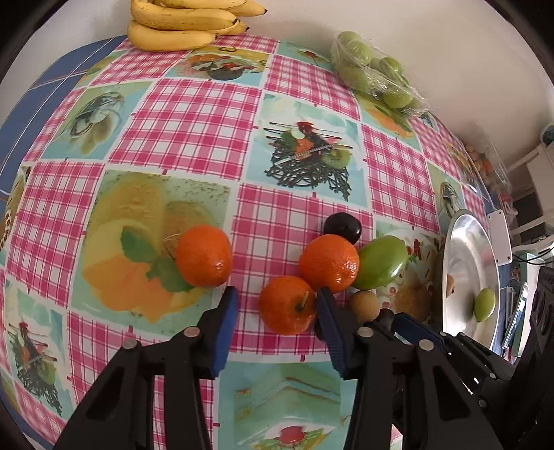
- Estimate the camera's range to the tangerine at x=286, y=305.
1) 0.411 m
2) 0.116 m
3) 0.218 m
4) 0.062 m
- 2)
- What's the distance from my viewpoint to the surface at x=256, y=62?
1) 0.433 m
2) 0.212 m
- 2)
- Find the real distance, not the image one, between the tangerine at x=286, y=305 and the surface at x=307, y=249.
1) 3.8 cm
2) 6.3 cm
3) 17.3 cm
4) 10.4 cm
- 1)
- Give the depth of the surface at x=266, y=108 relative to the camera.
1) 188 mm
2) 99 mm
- 1)
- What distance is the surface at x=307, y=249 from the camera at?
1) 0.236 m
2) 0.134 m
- 2)
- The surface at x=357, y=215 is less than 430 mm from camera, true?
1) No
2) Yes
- 2)
